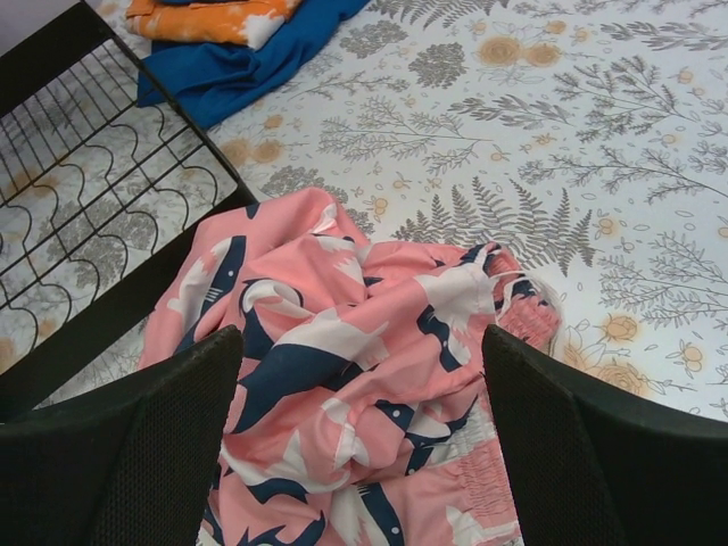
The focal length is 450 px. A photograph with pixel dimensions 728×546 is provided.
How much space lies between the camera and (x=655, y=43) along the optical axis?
39.6 cm

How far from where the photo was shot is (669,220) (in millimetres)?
331

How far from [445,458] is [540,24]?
416 mm

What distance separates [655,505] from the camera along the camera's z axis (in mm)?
62

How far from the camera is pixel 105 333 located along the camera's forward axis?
362 millimetres

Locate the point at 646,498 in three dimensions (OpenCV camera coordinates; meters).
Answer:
(0.040, 0.031, 0.063)

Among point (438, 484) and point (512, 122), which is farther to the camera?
point (512, 122)

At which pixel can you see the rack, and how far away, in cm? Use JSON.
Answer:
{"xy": [91, 148], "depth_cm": 49.7}

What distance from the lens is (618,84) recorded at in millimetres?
388

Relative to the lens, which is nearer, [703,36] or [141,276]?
[141,276]

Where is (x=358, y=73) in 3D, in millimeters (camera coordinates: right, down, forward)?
(-6, -216, 469)

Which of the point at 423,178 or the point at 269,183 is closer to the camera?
the point at 423,178

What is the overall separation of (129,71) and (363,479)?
0.555 m

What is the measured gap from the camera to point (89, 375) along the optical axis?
0.385 meters

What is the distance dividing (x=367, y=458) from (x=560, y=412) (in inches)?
6.48

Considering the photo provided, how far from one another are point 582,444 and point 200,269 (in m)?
0.281

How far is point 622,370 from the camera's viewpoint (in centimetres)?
29.9

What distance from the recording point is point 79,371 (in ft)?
1.223
